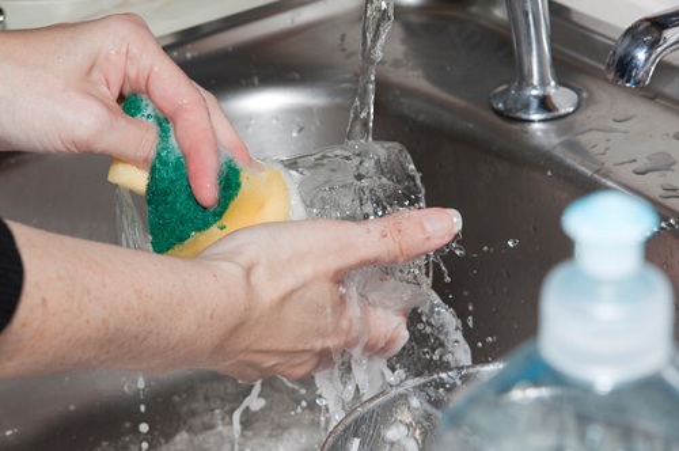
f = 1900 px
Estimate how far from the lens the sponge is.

945 mm.

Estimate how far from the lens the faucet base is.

1135 mm.

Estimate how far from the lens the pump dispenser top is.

614 mm.

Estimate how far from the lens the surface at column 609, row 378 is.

621 mm.

